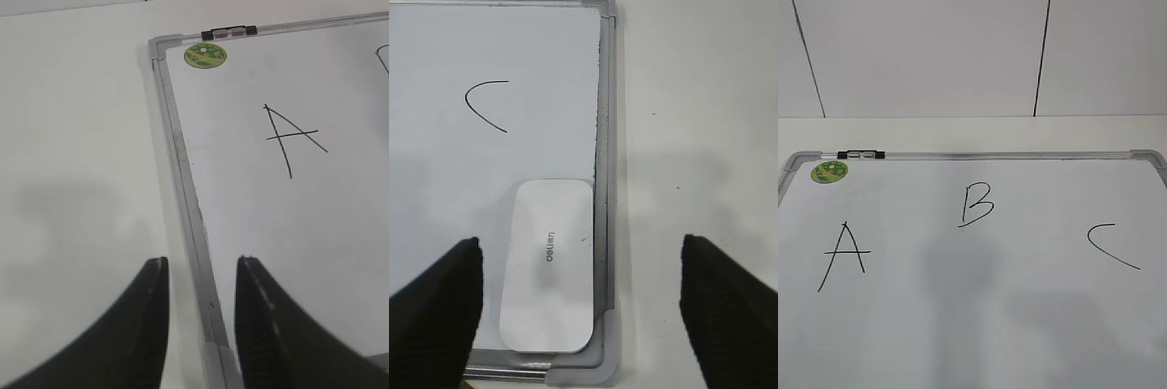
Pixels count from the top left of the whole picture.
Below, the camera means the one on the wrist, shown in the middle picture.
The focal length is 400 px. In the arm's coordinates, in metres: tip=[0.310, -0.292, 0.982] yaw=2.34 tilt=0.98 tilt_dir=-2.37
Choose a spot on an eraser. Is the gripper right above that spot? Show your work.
Eraser: at (550, 263)
Going straight down, the gripper lands at: (576, 345)
Gap right in the picture ≈ -0.017 m
Gap up in the picture ≈ 0.053 m
Picture right, in the arm's axes = (cos(yaw), sin(yaw)) = (cos(2.34), sin(2.34)) = (-0.696, 0.718)
Picture up, in the arm's axes = (-sin(yaw), cos(yaw)) = (-0.718, -0.696)
Move = gap right * picture right + gap up * picture up = -0.017 * (-0.696, 0.718) + 0.053 * (-0.718, -0.696) = (-0.026, -0.049) m
Goal = tip + move = (0.310, -0.292) + (-0.026, -0.049) = (0.284, -0.341) m
Length of the move = sqrt((-0.026)^2 + (-0.049)^2) = 0.055 m
Lined up (within 0.02 m)? 0.055 >= 0.02, so no
